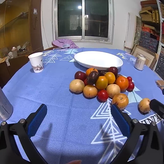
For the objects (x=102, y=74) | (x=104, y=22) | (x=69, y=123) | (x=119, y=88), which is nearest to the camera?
(x=69, y=123)

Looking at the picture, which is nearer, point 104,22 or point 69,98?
point 69,98

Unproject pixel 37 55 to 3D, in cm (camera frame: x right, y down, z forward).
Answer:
(-21.5, -13.1, 31.7)

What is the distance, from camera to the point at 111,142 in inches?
4.41

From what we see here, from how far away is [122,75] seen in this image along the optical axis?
1.044 ft

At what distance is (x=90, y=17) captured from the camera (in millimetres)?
1126

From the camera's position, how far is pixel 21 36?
84.6cm

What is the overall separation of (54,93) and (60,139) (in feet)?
0.447

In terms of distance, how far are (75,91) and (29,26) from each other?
120.0 cm

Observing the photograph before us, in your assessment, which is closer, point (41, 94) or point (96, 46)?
point (41, 94)

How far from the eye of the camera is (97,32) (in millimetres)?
1329

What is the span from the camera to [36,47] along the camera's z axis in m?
1.059

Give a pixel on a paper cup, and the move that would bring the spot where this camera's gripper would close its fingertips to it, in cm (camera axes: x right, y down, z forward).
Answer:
(36,62), offset (-19.1, -12.4, 16.1)

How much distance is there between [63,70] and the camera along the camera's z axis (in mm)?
335

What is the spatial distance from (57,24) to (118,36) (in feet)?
4.054

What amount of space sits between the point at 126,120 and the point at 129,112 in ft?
0.442

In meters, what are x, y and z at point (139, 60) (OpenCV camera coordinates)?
(0.340, -0.125, 0.356)

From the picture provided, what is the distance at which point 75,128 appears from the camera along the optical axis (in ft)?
0.466
